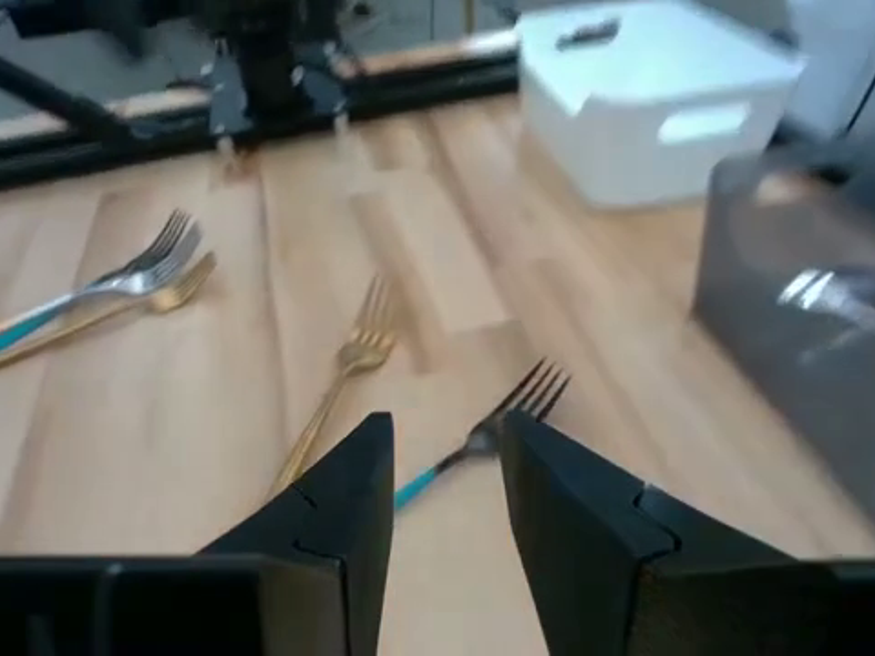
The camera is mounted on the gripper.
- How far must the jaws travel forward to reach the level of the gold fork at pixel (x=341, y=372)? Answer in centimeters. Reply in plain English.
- The approach-axis offset between the TCP and the gold fork at pixel (x=341, y=372) is 19.6 cm.
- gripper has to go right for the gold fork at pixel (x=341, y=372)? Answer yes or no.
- no
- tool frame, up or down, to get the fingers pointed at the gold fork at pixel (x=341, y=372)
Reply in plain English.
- In the end effector's frame, pointing straight at the gold fork at pixel (x=341, y=372) requires the gripper to move down.
